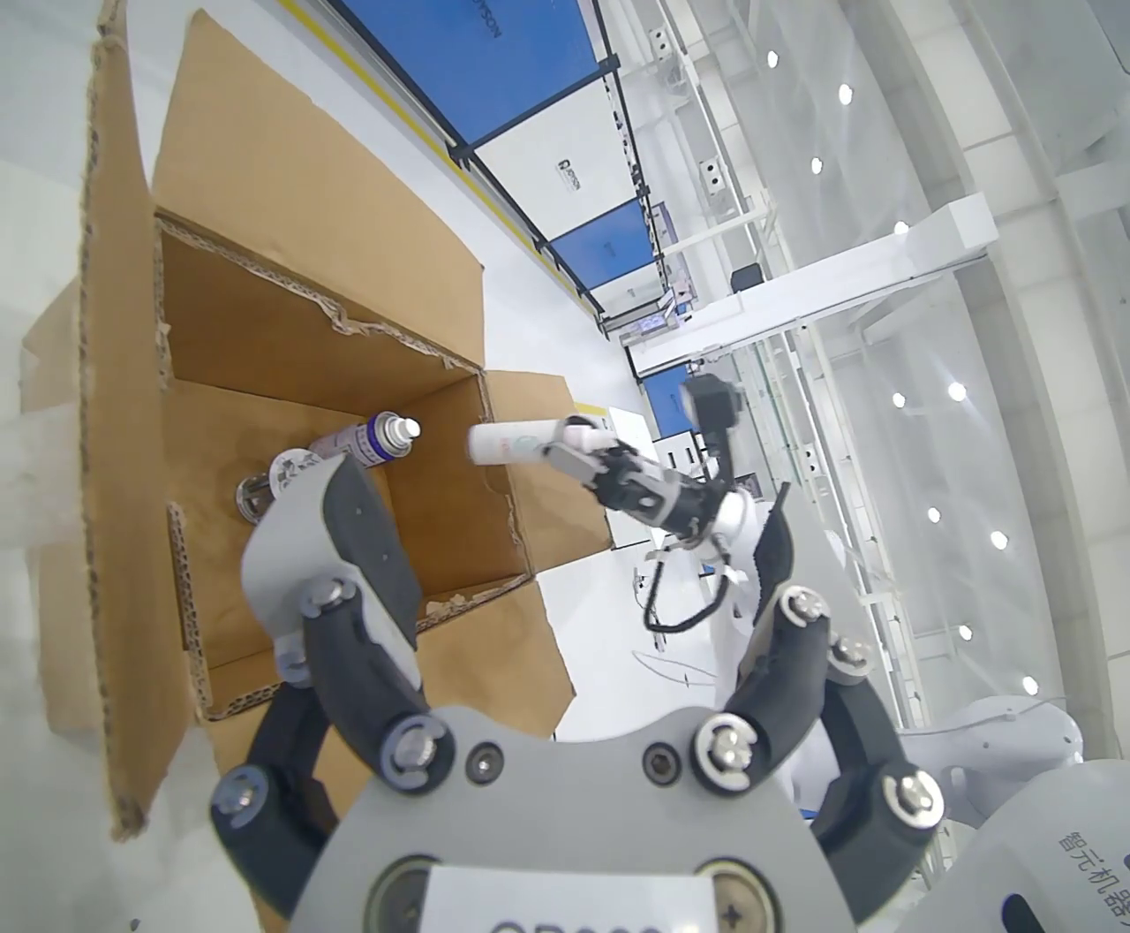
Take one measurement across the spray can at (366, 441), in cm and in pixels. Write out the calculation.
Physical span ≈ 3.9 cm
Edges: (359, 424), (376, 464)
Apparent span = √((376 − 359)² + (464 − 424)²) = 43 px
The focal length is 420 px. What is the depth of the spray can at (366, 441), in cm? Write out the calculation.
Distance from the camera = focal length × physical span / apparent span = 420 × 3.9 / 43 = 38.1 cm
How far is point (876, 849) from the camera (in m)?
0.057
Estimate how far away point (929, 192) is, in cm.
447.9
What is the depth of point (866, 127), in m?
4.609
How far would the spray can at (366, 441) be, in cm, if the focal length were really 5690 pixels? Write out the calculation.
Distance from the camera = focal length × physical span / apparent span = 5690 × 3.9 / 43 = 516.1 cm
